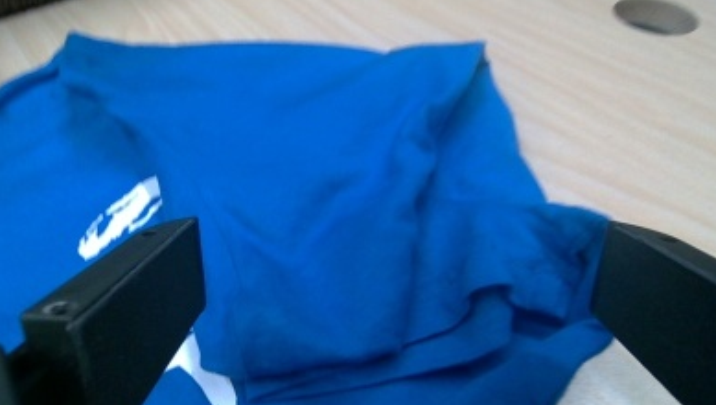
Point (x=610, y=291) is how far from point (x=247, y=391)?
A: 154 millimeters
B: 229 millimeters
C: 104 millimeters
C
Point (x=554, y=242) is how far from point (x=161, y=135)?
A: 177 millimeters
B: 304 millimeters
A
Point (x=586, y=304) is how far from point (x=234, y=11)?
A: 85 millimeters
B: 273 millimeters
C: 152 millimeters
B
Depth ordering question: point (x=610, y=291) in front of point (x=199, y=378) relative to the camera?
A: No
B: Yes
B
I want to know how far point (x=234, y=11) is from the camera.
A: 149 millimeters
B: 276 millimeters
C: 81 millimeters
B
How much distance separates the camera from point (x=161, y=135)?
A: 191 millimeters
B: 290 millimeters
A
